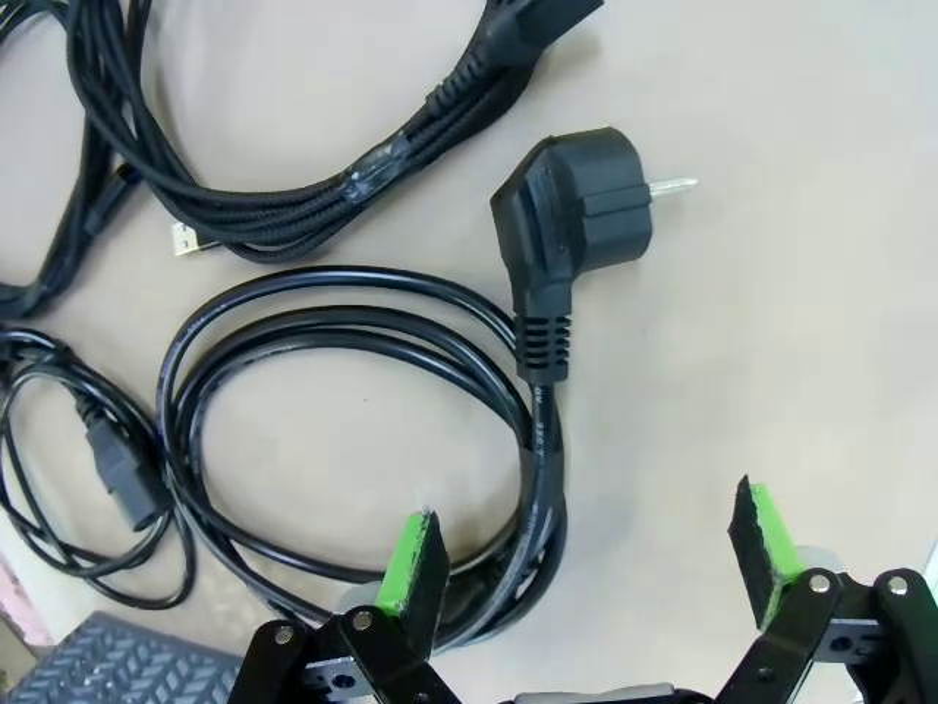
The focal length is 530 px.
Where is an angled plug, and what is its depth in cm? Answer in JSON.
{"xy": [572, 198], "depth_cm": 12.5}
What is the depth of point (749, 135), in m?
0.142
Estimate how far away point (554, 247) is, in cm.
13.2
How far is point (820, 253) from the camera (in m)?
0.149
